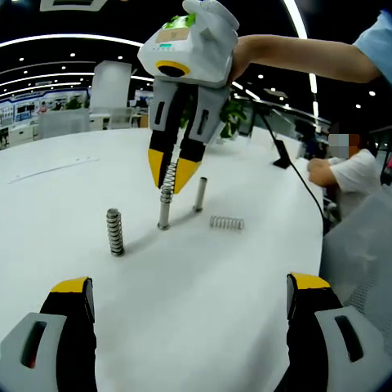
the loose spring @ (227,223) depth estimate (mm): 276
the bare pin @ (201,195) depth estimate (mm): 285
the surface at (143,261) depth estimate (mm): 180
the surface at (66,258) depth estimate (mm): 150
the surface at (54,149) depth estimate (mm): 501
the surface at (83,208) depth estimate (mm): 238
